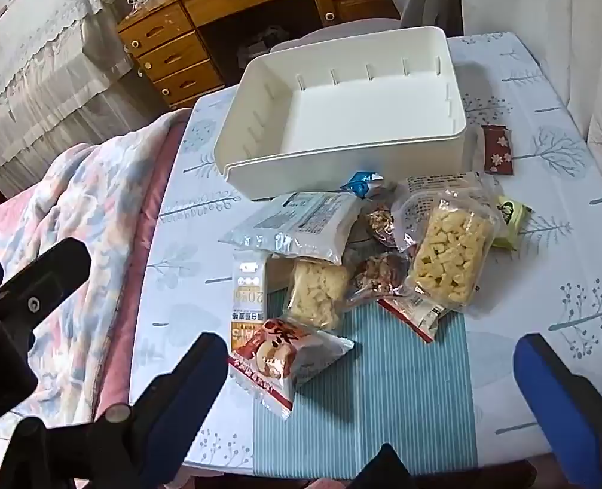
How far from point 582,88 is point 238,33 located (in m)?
1.658

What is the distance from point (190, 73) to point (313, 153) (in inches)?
52.20

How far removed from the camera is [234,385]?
0.386 meters

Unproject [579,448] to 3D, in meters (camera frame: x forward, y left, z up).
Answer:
(0.058, -0.063, -0.051)

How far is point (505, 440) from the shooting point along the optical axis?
262 millimetres

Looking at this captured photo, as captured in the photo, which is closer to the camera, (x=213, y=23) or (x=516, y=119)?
(x=516, y=119)

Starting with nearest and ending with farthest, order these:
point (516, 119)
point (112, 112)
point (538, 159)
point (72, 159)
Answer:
point (538, 159) → point (516, 119) → point (72, 159) → point (112, 112)

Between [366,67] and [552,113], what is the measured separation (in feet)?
0.971

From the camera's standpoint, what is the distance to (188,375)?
0.315 feet

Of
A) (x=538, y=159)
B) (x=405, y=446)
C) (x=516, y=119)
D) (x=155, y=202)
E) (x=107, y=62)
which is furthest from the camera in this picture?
(x=107, y=62)

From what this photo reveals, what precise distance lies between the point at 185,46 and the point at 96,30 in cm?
45.4

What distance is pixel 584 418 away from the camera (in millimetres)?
59

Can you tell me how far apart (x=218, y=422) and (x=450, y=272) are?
0.971 feet

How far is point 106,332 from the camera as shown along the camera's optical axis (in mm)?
653

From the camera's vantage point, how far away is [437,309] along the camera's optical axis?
0.327m

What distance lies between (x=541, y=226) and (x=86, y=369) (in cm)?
81.4

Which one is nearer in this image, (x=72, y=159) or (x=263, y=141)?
(x=263, y=141)

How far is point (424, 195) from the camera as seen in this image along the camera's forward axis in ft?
1.159

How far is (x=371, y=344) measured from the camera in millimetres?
354

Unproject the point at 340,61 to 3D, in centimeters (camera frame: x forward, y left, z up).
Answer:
(53.1, -5.4, 29.1)

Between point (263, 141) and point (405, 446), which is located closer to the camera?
point (405, 446)

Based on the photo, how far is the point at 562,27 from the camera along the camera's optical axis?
334 mm

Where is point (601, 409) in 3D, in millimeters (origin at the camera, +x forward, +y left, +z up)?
(59, -69, -42)
